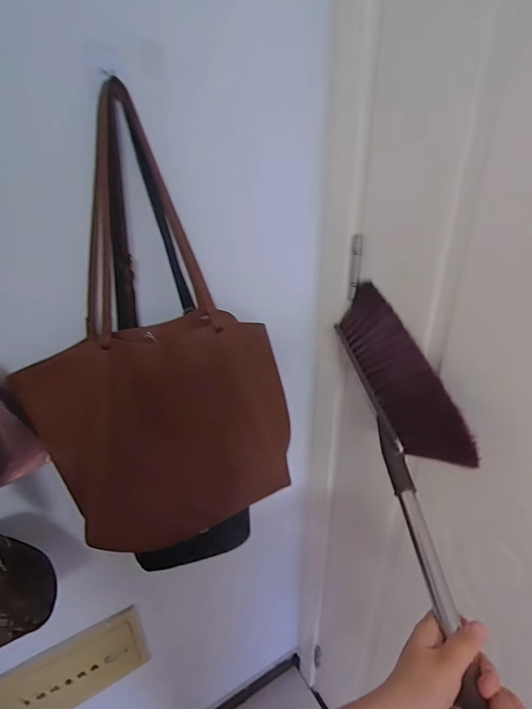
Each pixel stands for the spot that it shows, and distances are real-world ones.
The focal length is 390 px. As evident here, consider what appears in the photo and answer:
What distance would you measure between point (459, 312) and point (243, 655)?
50.01 inches

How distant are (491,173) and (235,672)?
1469 millimetres

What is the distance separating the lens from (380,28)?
0.523 meters

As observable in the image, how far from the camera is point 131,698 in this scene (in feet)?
3.353

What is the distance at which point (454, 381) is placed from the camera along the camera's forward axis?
538mm

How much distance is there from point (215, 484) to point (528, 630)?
471 millimetres

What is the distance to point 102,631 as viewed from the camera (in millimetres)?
778

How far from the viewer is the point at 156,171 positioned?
1.661ft

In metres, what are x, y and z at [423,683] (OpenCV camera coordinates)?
(0.138, 0.290, 0.333)

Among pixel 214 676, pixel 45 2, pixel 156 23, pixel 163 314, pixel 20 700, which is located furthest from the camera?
pixel 214 676

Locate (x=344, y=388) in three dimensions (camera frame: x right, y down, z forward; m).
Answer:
(0.147, 0.066, 0.742)

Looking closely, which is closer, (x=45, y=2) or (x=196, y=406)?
(x=45, y=2)

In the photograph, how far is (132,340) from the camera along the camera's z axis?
20.66 inches

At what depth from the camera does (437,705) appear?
32.5cm

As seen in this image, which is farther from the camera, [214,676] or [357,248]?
[214,676]

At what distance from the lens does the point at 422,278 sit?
55.4cm

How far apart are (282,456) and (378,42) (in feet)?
1.888

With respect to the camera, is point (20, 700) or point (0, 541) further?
point (20, 700)

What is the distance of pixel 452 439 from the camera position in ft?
1.573

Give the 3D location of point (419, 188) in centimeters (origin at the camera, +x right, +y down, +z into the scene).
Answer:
(19.8, -21.3, 52.4)

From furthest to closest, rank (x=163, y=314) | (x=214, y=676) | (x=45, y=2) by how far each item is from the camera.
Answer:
1. (x=214, y=676)
2. (x=163, y=314)
3. (x=45, y=2)

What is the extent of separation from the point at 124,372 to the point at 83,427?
0.088 m

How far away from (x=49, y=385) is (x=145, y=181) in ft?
0.942
